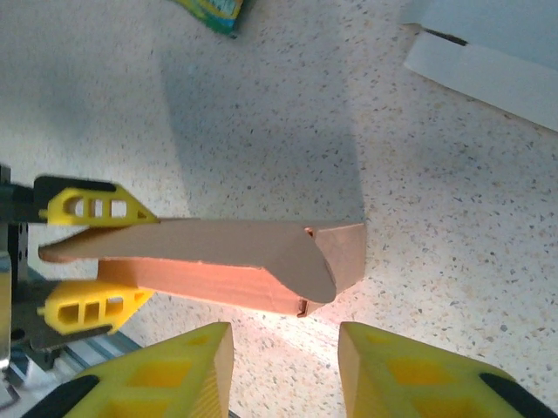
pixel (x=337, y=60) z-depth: 10.2 inches
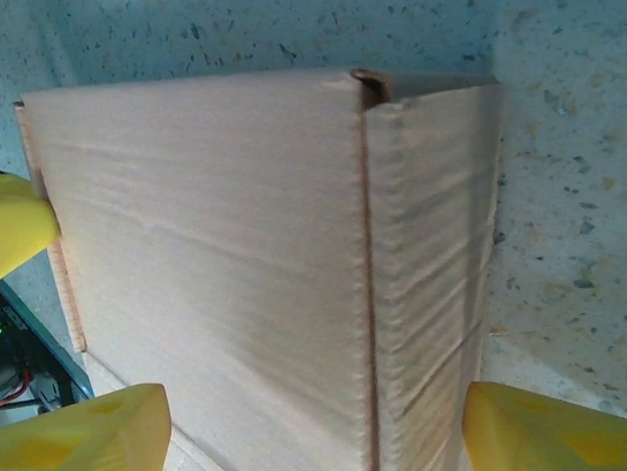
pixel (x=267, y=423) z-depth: 4.2 inches
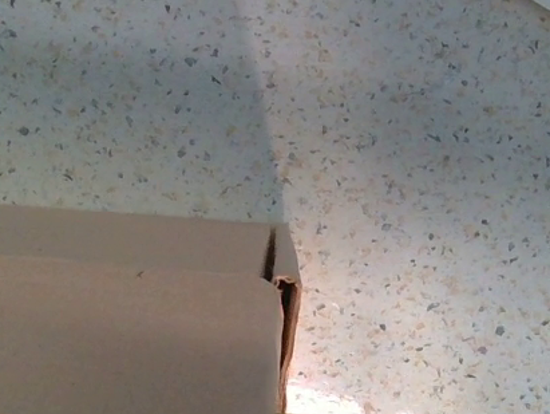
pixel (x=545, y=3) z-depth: 7.8 inches
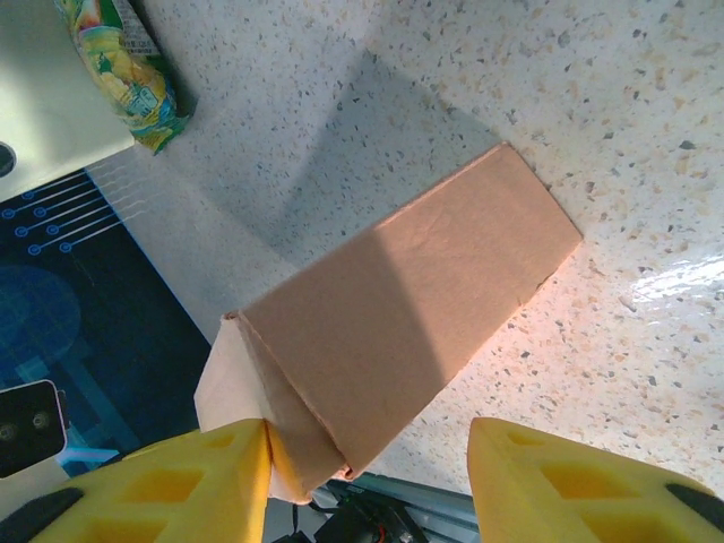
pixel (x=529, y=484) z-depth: 2.5 inches
